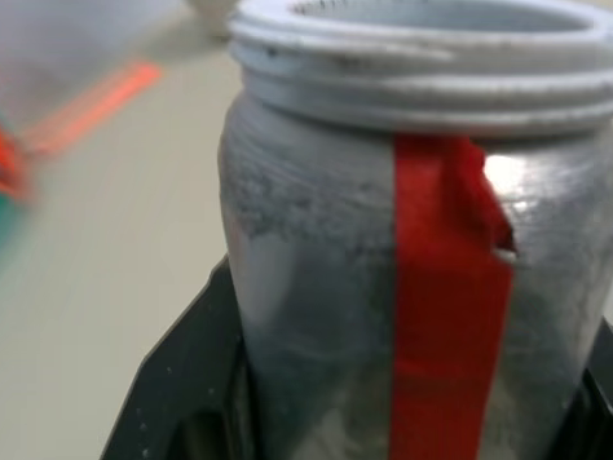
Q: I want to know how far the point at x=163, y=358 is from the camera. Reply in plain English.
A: I'd say 2.5 inches.
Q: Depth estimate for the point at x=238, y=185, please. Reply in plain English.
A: I'd say 2.3 inches.
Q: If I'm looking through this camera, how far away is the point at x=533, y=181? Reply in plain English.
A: It's 2.1 inches away.
